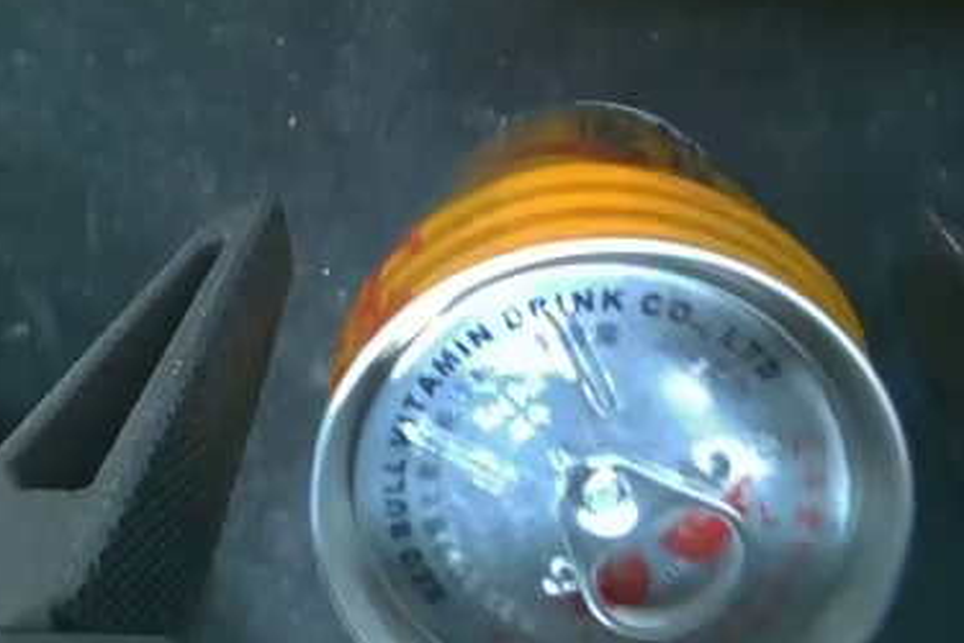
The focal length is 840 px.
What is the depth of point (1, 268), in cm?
17.2
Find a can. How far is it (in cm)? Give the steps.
Pixel: (613, 471)
Edges: (327, 410), (893, 410)
Size in the image = 893 − 327 = 566 px
Real size ≈ 5.5 cm
Depth = focal length × real size ÷ size in the image = 840 × 5.5 ÷ 566 = 8.2 cm
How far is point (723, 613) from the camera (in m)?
0.083
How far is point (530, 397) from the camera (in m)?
0.080
